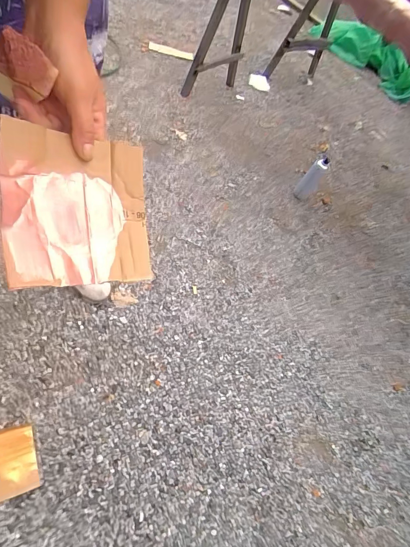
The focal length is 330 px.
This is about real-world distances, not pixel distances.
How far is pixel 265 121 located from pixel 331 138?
1.057ft

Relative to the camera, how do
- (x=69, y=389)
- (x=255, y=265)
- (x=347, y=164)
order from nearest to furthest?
(x=69, y=389)
(x=255, y=265)
(x=347, y=164)

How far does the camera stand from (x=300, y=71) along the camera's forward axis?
1.877 m

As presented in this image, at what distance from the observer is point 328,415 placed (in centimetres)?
92.0

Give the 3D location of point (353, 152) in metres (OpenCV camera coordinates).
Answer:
(0.694, -0.560, 1.579)

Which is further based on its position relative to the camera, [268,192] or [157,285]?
[268,192]

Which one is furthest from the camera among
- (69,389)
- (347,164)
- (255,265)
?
(347,164)

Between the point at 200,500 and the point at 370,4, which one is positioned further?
the point at 370,4

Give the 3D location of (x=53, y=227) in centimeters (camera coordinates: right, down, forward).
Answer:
(-15.2, -4.4, 33.4)

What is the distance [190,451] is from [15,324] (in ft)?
1.710

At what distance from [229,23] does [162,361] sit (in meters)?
1.941

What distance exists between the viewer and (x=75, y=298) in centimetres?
86.7

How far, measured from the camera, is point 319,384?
954 mm

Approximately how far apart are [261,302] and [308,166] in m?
0.665

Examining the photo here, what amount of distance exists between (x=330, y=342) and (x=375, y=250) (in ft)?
1.535

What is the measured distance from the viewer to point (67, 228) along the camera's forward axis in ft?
1.131

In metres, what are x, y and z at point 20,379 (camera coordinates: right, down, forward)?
(-0.418, 0.243, 0.729)

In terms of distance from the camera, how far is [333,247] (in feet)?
4.190

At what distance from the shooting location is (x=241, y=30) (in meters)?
1.398

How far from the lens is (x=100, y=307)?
0.877m

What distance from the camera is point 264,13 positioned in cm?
227.3

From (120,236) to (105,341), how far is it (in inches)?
20.56

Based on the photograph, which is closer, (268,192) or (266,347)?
(266,347)
